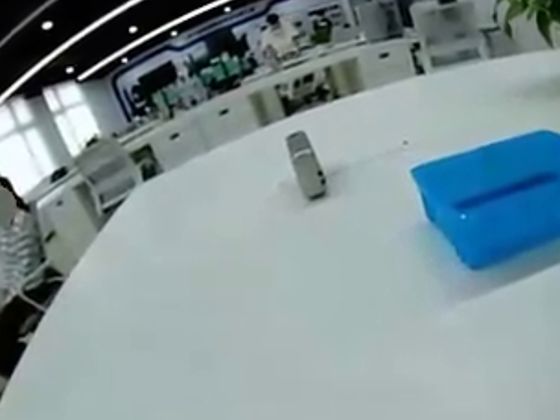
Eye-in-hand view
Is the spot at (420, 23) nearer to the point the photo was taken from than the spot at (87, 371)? no
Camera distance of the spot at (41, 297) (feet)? 6.0
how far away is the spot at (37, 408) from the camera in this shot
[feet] 1.2
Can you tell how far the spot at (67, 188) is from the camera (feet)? 9.3
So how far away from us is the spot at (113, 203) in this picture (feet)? 9.5
